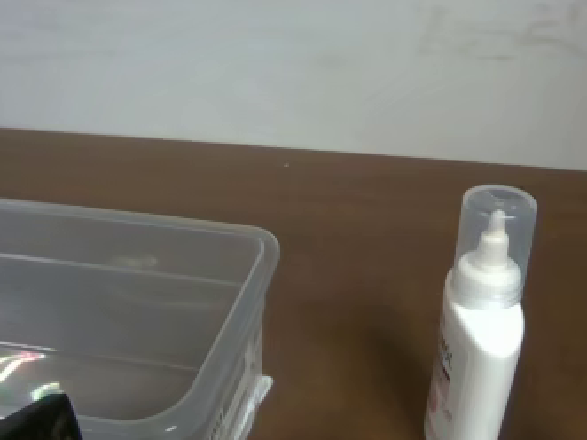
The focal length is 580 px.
Which is closer to the camera if you compare the point at (371, 192) and the point at (59, 302)? Reply in plain English.
The point at (59, 302) is the nearer one.

Guess how far the point at (54, 318) is from the lens. Reply in plain English.
Maybe 34.6 cm.

The point at (201, 155) or the point at (110, 302): which one is farther away from the camera? Reply in plain English.
I'd go with the point at (201, 155).

Is the point at (180, 314) at less than 49 cm from the camera?
Yes.

how far between the point at (233, 279) and the point at (371, 192)
Reply in plain English.
Approximately 27.4 cm.

What's the depth to the point at (233, 279)? Reply in plain English.
It's about 30.2 cm away.

Please compute the straight-line distance between the point at (201, 155) and the point at (59, 302). Reply in plain English.
Roughly 31.2 cm.

